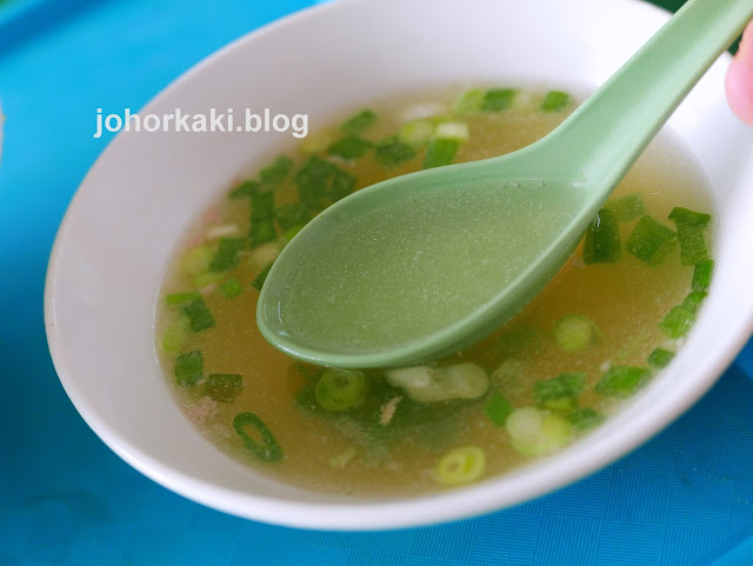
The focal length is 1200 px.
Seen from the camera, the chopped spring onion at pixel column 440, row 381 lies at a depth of 22.5 cm.
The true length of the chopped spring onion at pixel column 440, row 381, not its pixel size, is 1.9 cm.
